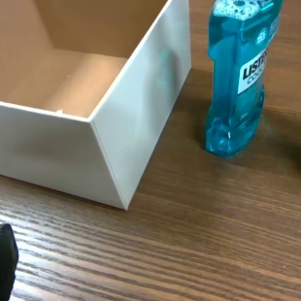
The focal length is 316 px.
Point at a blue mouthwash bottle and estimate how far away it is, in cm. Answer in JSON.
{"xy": [244, 59], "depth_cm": 19.9}
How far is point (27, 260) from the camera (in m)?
0.22
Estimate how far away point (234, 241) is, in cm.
22.1
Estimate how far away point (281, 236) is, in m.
0.22
